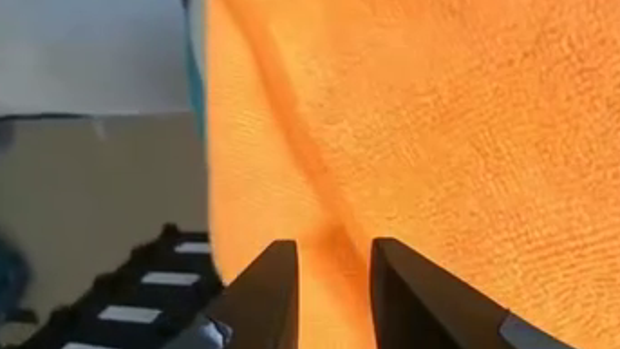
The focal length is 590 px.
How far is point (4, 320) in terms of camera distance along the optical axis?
174.6 cm

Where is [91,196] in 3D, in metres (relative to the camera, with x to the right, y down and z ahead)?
(-0.558, 0.055, 1.486)

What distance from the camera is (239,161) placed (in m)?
0.161

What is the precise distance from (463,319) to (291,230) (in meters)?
0.086

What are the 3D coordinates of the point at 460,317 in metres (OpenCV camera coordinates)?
(0.019, 0.018, 0.075)

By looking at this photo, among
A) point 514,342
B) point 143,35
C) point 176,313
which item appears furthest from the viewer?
point 143,35

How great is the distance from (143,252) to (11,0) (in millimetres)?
260

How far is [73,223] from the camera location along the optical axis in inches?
61.26

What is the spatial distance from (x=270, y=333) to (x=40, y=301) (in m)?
1.902

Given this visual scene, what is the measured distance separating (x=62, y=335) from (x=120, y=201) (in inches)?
44.56

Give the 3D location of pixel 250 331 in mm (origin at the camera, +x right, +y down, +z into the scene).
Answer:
(-7, 19, 69)

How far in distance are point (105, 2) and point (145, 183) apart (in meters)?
0.924

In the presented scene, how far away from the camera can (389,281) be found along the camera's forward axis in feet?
0.307

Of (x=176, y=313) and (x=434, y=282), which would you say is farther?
(x=176, y=313)

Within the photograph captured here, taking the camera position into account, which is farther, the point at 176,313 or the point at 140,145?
the point at 140,145

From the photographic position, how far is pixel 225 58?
0.160 meters

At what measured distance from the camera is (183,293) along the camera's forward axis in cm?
38.7

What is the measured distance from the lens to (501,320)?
74 millimetres

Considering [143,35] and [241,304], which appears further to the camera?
[143,35]

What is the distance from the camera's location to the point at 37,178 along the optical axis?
5.093 ft

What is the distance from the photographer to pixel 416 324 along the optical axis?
0.268 feet

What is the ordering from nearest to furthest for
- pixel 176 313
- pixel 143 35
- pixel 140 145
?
pixel 176 313, pixel 143 35, pixel 140 145
